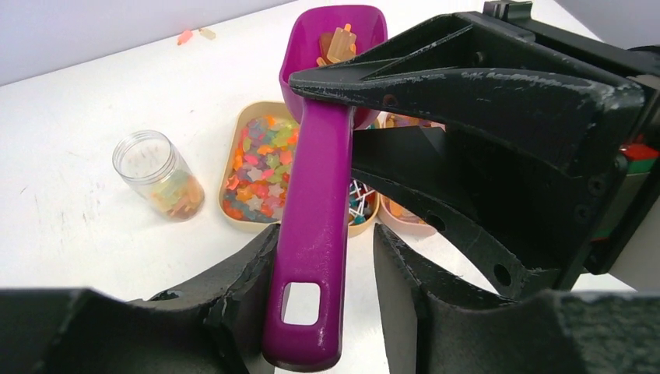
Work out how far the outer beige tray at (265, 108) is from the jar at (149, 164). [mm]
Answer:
192 mm.
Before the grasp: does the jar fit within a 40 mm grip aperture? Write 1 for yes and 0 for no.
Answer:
0
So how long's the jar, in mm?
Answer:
127 mm.
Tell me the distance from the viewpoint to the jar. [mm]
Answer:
363 mm.
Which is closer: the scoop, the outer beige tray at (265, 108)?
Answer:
The scoop.
